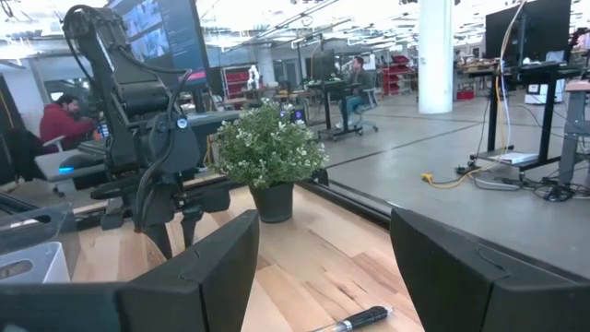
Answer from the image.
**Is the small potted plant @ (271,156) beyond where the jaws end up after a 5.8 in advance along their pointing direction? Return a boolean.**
True

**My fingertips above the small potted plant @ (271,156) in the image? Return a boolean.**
False.

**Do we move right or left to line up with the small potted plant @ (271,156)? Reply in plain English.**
That's left.

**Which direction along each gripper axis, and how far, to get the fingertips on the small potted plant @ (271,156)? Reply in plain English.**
It's 2.0 in to the left, 3.8 in down and 14.2 in forward in the gripper's frame.

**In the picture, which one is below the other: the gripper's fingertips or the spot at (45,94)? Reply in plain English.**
The gripper's fingertips appear below the spot at (45,94) in the picture.

